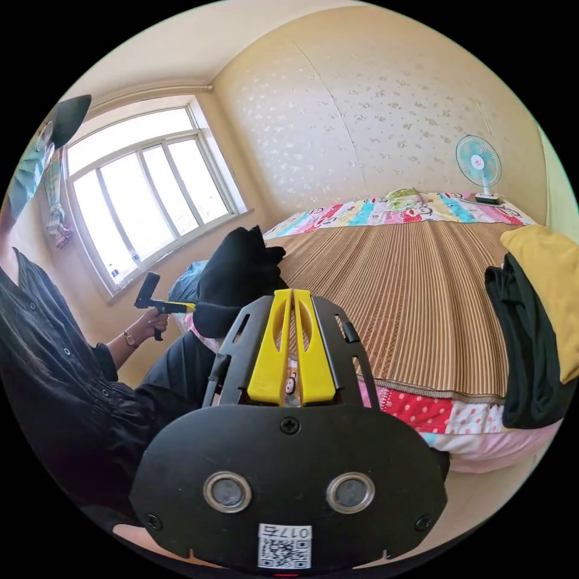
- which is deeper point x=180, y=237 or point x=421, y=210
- Point x=180, y=237.
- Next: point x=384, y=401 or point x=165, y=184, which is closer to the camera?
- Point x=384, y=401.
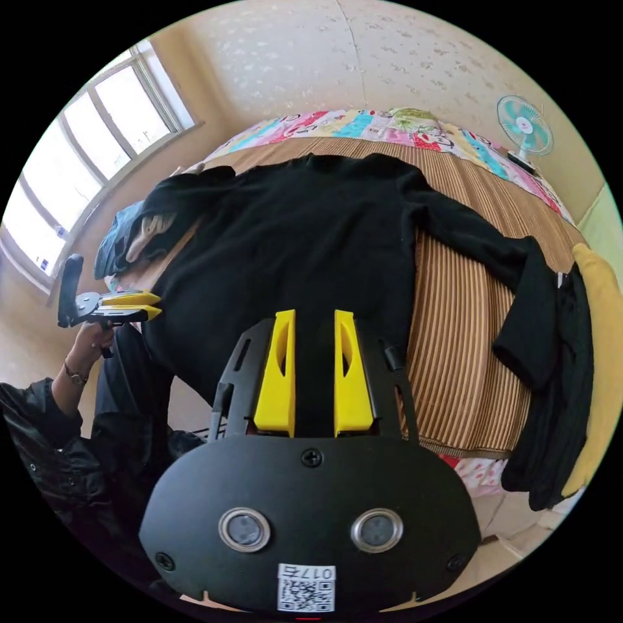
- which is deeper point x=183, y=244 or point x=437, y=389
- Point x=183, y=244.
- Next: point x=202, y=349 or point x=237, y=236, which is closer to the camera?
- Point x=202, y=349.
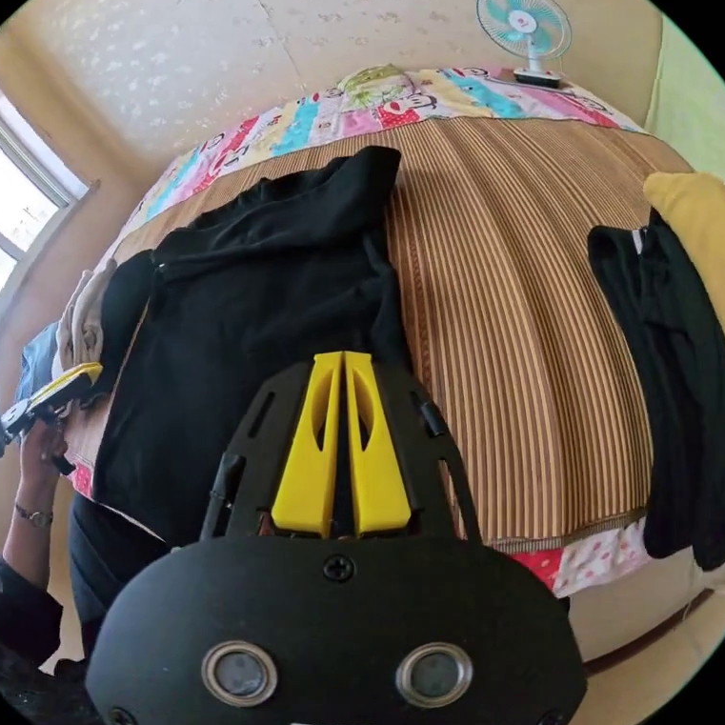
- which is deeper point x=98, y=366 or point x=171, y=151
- Point x=171, y=151.
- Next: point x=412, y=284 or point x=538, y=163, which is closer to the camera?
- Point x=412, y=284.
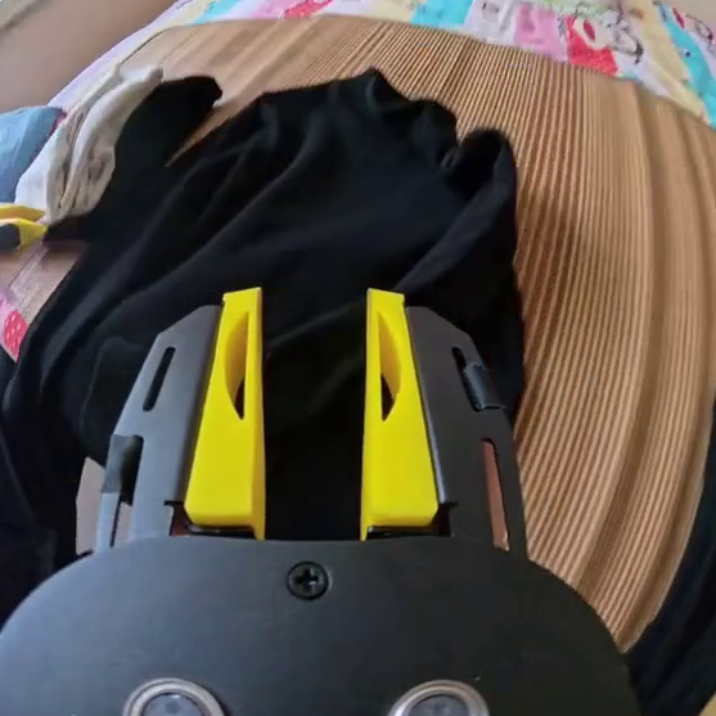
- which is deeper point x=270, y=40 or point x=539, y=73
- Point x=270, y=40.
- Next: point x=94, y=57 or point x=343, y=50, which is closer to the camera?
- Point x=343, y=50.
